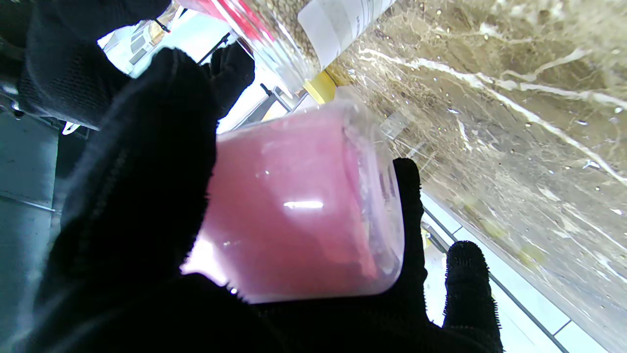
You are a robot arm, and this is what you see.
Out of the cup at (304, 207) and the jar at (295, 34), the one further from the camera is the jar.
Of the spot at (433, 159) and the spot at (480, 168), the camera is farther from the spot at (433, 159).
In camera coordinates, the spot at (445, 117) has a depth of 0.228 m.
From the viewpoint, the spot at (40, 200) is farther than the spot at (235, 215) by approximately 2.473 m.
The range from the camera to the spot at (311, 17) is 0.114 m.
